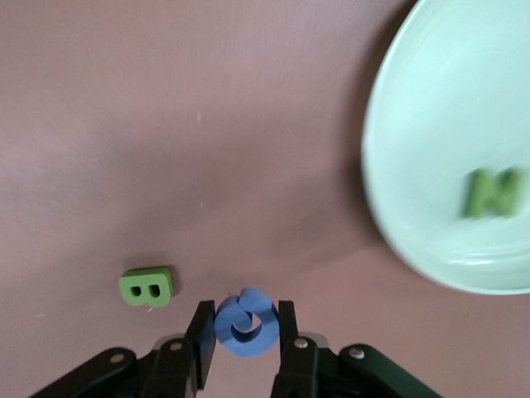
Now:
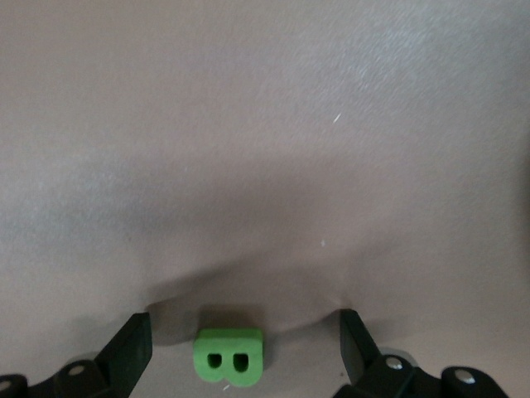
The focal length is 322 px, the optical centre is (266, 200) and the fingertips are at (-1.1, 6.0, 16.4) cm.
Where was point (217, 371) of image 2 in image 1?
[139, 298]
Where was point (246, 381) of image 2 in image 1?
[160, 303]
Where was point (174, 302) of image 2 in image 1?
[103, 253]
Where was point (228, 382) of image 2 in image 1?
[149, 305]
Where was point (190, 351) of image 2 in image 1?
[118, 286]
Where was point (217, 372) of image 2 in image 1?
[139, 299]
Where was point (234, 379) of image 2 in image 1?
[152, 302]
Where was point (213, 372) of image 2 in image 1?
[136, 299]
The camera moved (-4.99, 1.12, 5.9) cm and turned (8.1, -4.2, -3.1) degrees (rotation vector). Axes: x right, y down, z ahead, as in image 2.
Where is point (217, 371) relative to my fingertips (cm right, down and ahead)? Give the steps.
Match in image 1: (139, 298)
Lens distortion: small
Corrected for the turn = (139, 298) rotated by (-8.1, 4.2, 3.1) degrees = (153, 340)
Disparity in x = 153 - 217 = -64 px
Pixels from centre = 153 - 266 = -113 px
Depth = (focal length · move right - pixels from centre · move ahead) / disparity = (322 · (-4.99) - (-113) · 5.9) / (-64) = (-1606.78 - (-666.7)) / (-64) = -940.08 / (-64) = 14.7 cm
Right of the camera = (x - centre x) · depth / focal length = (217 - 266) · 14.7 / 322 = -2.2 cm
Down from the camera = (y - centre y) · depth / focal length = (371 - 200) · 14.7 / 322 = 7.8 cm
From the fingertips = (right, down, depth) - fingertips = (-2.2, 7.8, 14.7) - (-1.1, 6.0, 16.4) = (-1.1, 1.8, -1.7) cm
Between the fingers? maybe
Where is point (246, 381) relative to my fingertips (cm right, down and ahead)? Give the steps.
Match in image 1: (160, 303)
Lens distortion: small
Corrected for the turn = (160, 303) rotated by (-8.1, 4.2, 3.1) degrees = (174, 347)
Disparity in x = 174 - 246 = -72 px
Pixels from centre = 174 - 266 = -92 px
Depth = (focal length · move right - pixels from centre · move ahead) / disparity = (322 · (-4.99) - (-92) · 5.9) / (-72) = (-1606.78 - (-542.8)) / (-72) = -1063.98 / (-72) = 14.8 cm
Right of the camera = (x - centre x) · depth / focal length = (246 - 266) · 14.8 / 322 = -0.9 cm
Down from the camera = (y - centre y) · depth / focal length = (381 - 200) · 14.8 / 322 = 8.3 cm
From the fingertips = (right, down, depth) - fingertips = (-0.9, 8.3, 14.8) - (-1.1, 6.0, 16.4) = (0.2, 2.3, -1.6) cm
Between the fingers? no
